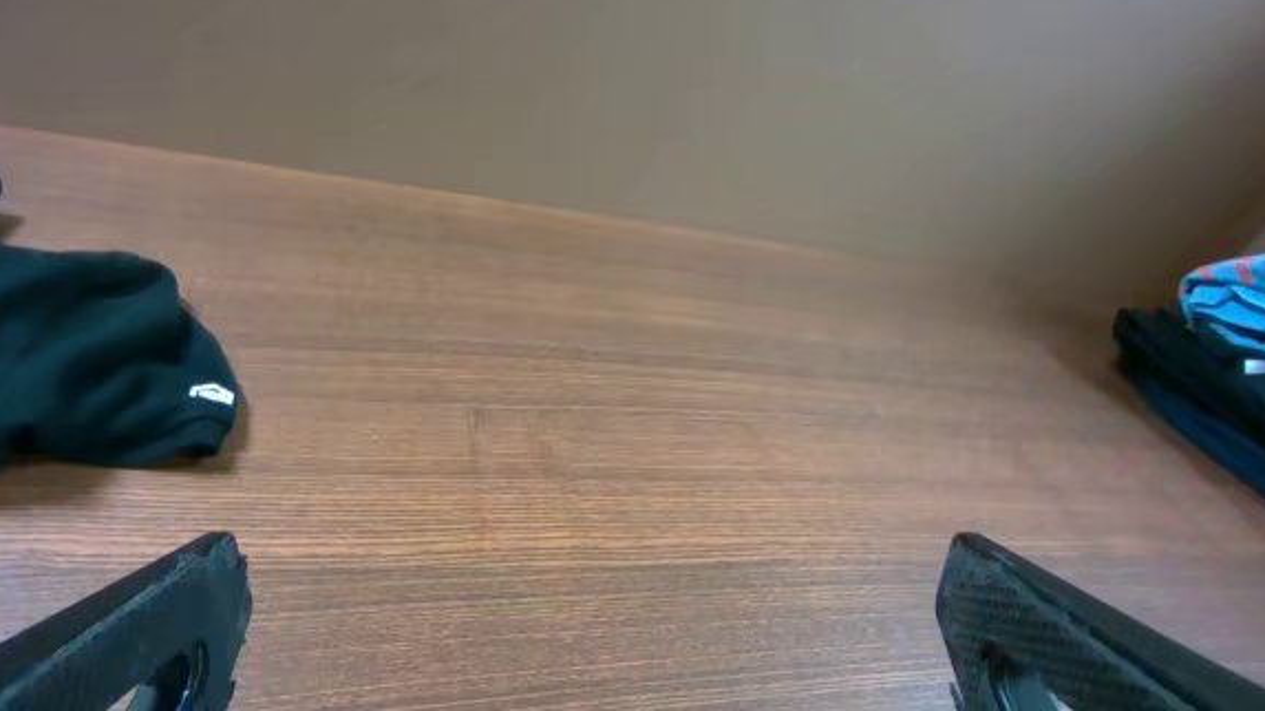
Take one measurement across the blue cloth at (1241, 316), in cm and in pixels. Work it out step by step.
Real span: about 7.9 cm
Edge pixels: (1241, 259), (1241, 354)
Apparent span = 354 - 259 = 95 px
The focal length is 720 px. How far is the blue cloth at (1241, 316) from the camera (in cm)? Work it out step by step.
Distance from the camera = focal length * real span / apparent span = 720 * 7.9 / 95 = 59.9 cm
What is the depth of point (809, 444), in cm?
43.3
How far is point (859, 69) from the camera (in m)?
0.613
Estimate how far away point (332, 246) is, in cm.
48.4
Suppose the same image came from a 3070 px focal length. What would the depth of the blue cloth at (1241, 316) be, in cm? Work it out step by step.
Distance from the camera = focal length * real span / apparent span = 3070 * 7.9 / 95 = 255.3 cm
